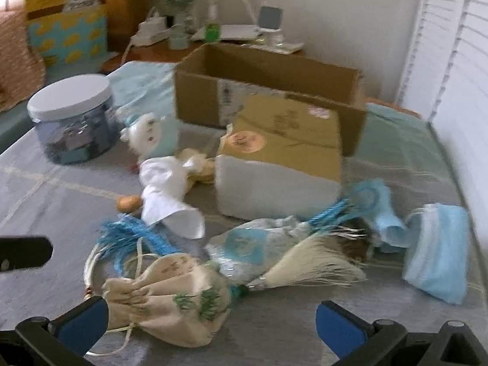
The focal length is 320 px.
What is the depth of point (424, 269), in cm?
20.6
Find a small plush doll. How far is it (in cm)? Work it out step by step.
Location: (155, 133)
Opposite edges: (127, 143), (179, 128)
Size in pixels = √((179 − 127)² + (143 − 128)²) = 54 px
Physical size ≈ 5.0 cm
Depth = focal length × physical size ÷ size in pixels = 320 × 5.0 ÷ 54 = 29.6 cm
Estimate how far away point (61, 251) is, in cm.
24.5
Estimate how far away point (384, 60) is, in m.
0.83
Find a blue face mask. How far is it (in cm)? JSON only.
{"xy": [437, 255], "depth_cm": 20.5}
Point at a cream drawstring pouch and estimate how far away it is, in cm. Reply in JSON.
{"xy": [181, 298], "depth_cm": 17.9}
